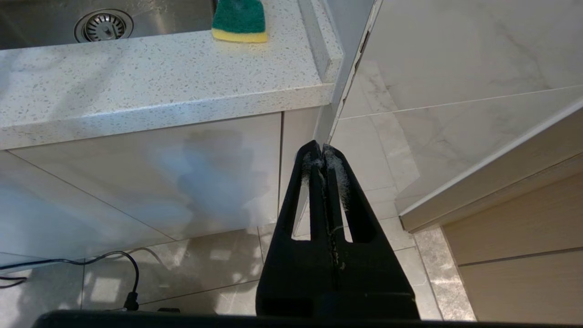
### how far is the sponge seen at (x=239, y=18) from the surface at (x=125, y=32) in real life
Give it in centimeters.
44.3 centimeters

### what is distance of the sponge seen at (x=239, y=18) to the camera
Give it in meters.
0.313 meters

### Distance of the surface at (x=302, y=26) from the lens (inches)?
13.1 inches

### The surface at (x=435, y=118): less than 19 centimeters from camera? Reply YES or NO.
NO

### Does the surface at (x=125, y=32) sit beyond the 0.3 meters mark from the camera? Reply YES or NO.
YES

